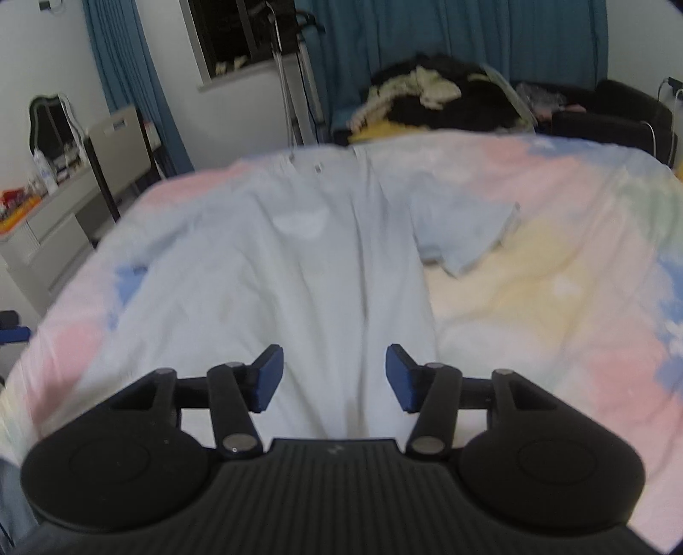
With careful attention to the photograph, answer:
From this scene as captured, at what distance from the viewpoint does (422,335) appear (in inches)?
11.31

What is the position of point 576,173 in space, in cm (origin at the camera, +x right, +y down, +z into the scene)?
(46.8, -19.7, 45.8)

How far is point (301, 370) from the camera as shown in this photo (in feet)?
0.974

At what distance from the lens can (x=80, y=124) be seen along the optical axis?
130.7 cm

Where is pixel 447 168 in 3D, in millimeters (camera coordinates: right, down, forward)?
(220, -210, 570)

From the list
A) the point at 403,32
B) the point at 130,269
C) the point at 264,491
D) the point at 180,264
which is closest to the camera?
the point at 264,491

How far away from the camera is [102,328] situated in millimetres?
412

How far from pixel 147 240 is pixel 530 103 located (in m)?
1.595

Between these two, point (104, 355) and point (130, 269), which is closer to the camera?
point (104, 355)

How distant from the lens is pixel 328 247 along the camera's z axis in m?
0.440

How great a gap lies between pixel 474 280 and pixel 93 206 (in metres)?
1.670

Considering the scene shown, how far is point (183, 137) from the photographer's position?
1801 millimetres

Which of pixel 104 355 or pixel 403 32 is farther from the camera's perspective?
pixel 403 32

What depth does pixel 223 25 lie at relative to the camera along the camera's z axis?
4.537ft

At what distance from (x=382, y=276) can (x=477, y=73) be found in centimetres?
127.5

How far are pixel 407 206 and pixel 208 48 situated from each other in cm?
186.9

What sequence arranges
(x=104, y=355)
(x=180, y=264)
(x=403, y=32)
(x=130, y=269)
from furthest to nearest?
(x=403, y=32) → (x=130, y=269) → (x=180, y=264) → (x=104, y=355)

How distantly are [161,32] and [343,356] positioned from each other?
214.5 cm

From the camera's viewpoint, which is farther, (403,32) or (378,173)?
(403,32)

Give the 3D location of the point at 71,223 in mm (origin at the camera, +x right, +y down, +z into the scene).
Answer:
(-1217, -242, 1083)

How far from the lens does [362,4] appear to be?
112.6 centimetres

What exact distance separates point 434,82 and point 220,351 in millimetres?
1308

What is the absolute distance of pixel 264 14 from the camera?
982mm
